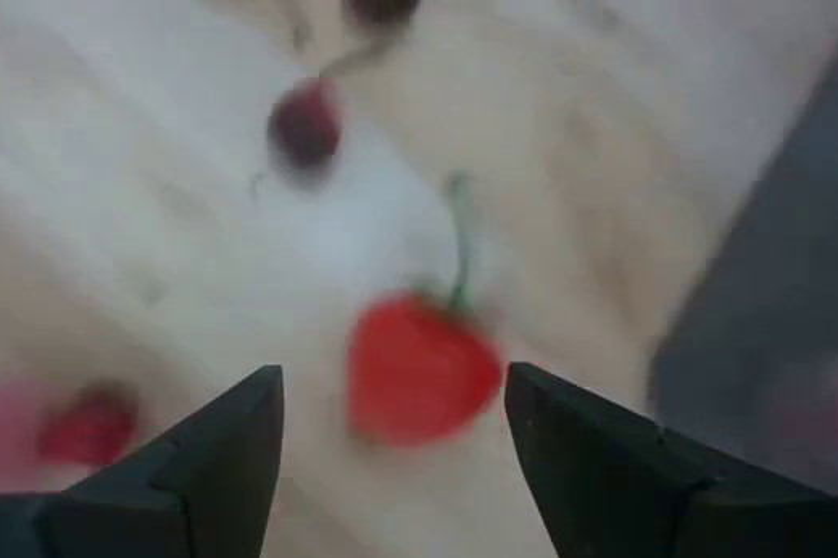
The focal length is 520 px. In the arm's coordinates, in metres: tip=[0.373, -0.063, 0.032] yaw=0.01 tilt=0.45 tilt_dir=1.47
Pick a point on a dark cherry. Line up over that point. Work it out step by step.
Dark cherry: pixel (306, 128)
Where the gripper would land: (382, 374)
Gap right in the picture: about -0.020 m
Gap up in the picture: about 0.067 m
Picture right, in the arm's axes = (cos(yaw), sin(yaw)) = (cos(0.01), sin(0.01)) = (1.000, 0.010)
Picture up, in the arm's axes = (-sin(yaw), cos(yaw)) = (-0.010, 1.000)
Move = gap right * picture right + gap up * picture up = -0.020 * (1.000, 0.010) + 0.067 * (-0.010, 1.000) = (-0.021, 0.067) m
New position = tip + move = (0.373, -0.063) + (-0.021, 0.067) = (0.352, 0.004) m
Length of the move = sqrt((-0.021)^2 + 0.067^2) = 0.070 m
Lined up before moving (within 0.02 m)? 0.070 >= 0.02, so no
